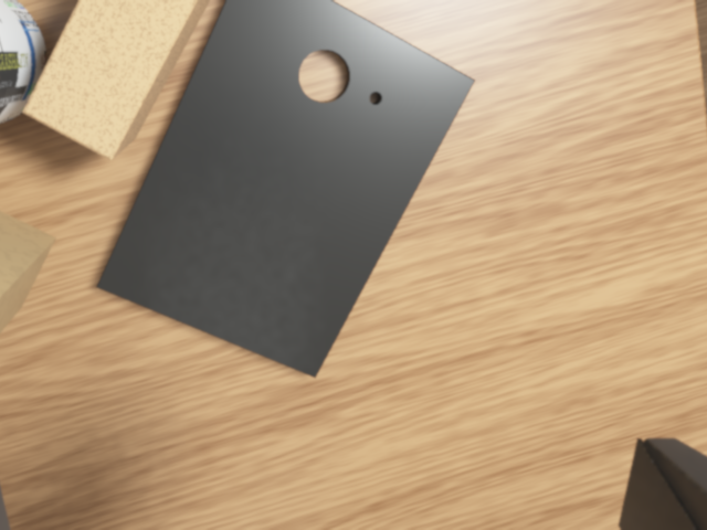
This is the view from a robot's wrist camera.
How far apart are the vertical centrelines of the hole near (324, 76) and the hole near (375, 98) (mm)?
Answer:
Around 23 mm
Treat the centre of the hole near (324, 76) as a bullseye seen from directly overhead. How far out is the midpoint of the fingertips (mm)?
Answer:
Around 57 mm
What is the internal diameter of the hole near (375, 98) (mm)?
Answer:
Around 5 mm
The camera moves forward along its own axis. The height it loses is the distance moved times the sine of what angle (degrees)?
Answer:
Around 71°
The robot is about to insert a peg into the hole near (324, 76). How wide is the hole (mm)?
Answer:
Around 21 mm
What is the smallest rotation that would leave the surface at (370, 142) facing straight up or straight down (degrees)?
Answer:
Around 0°
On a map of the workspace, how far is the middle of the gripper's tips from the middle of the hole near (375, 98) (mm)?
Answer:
Around 62 mm
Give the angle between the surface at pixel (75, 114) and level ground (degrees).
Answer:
Around 0°
